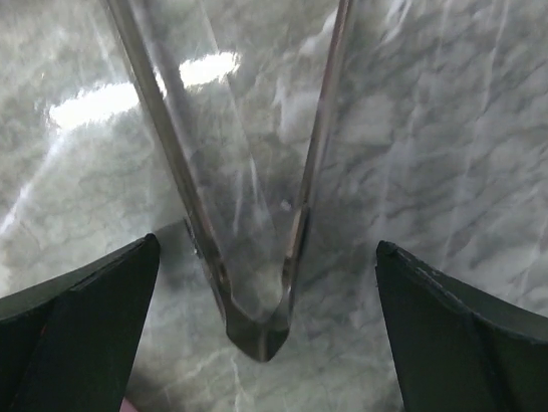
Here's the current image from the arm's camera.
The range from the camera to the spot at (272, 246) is 0.153 m.
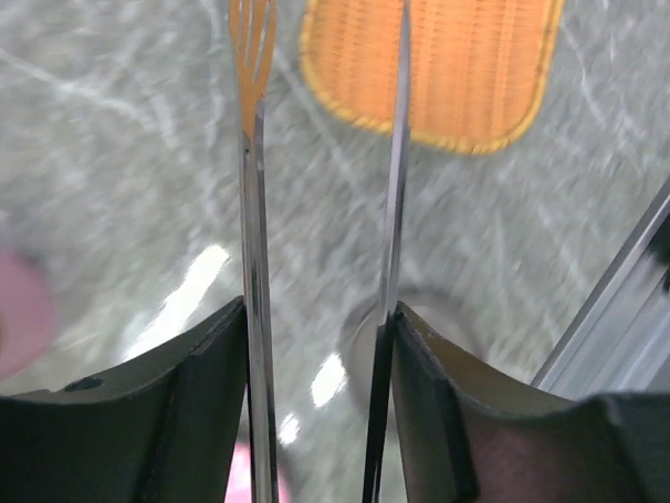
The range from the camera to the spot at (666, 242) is 0.388 m.
